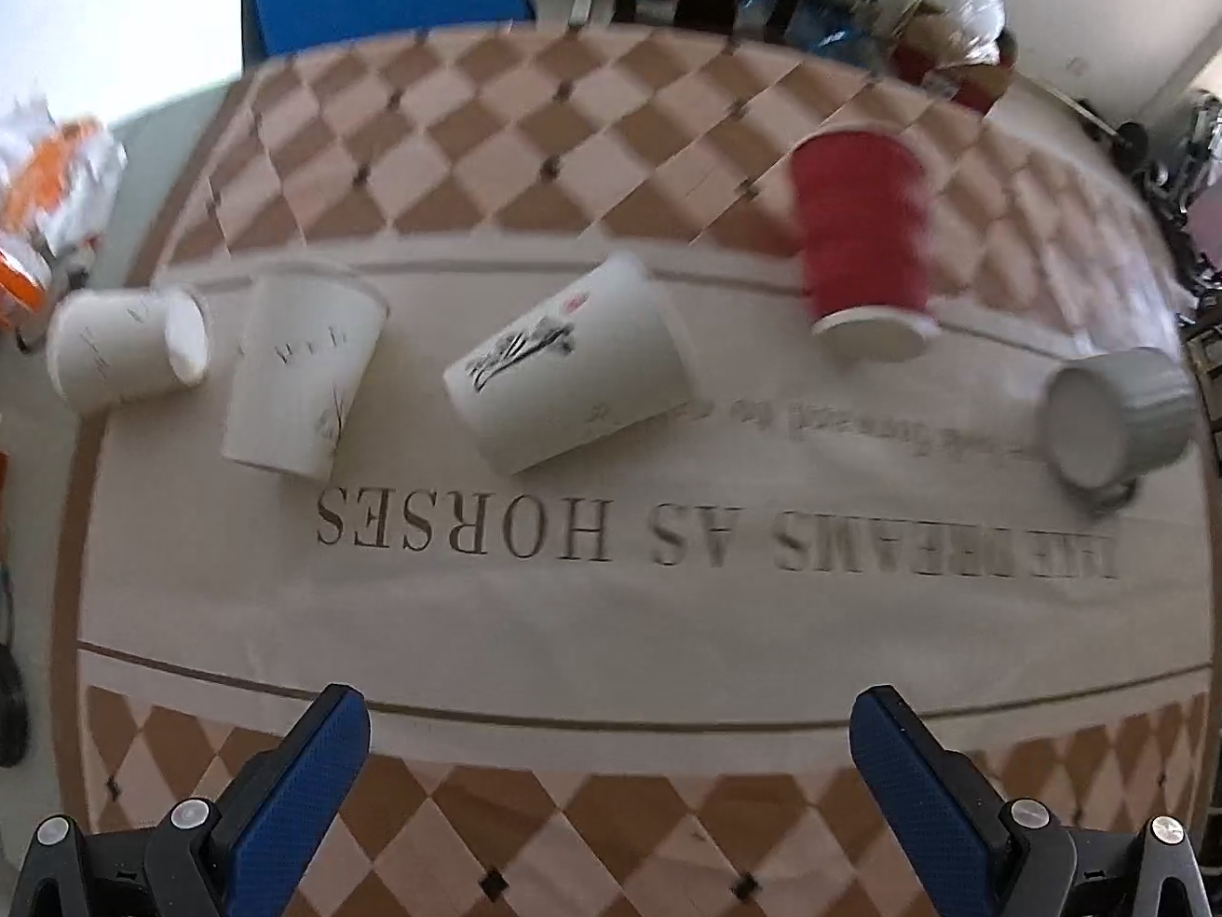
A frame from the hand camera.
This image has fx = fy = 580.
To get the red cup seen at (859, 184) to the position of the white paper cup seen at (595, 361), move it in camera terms 12.8 centimeters to the left, 10.6 centimeters down and 1.4 centimeters back.
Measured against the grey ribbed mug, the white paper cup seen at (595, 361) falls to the left in the image.
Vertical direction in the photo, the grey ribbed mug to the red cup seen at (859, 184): up.
